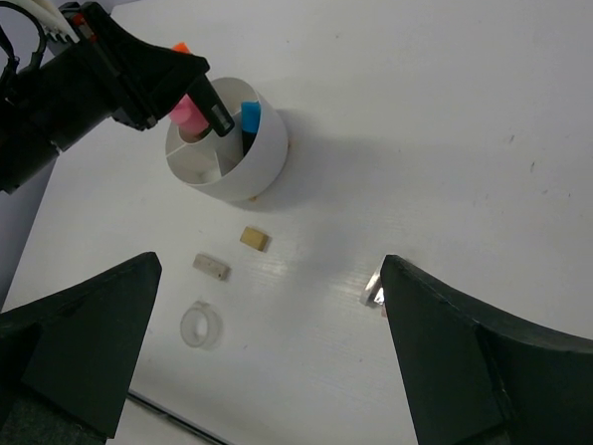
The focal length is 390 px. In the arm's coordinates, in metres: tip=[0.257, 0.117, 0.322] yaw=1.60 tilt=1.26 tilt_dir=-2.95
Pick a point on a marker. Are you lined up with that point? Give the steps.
Marker: pixel (251, 109)
Going straight down, the gripper lands at: (418, 322)
Error right in the picture ≈ -0.140 m
Error up in the picture ≈ 0.236 m
Picture right, in the arm's axes = (cos(yaw), sin(yaw)) = (cos(1.60), sin(1.60)) = (-0.029, 1.000)
Picture up, in the arm's axes = (-sin(yaw), cos(yaw)) = (-1.000, -0.029)
Move = error right × picture right + error up × picture up = -0.140 × (-0.029, 1.000) + 0.236 × (-1.000, -0.029) = (-0.232, -0.147) m
New position = tip + move = (0.257, 0.117) + (-0.232, -0.147) = (0.025, -0.030) m
Distance to move = √((-0.232)² + (-0.147)²) = 0.275 m
Lined up (within 0.02 m)? 0.275 ≥ 0.02, so no
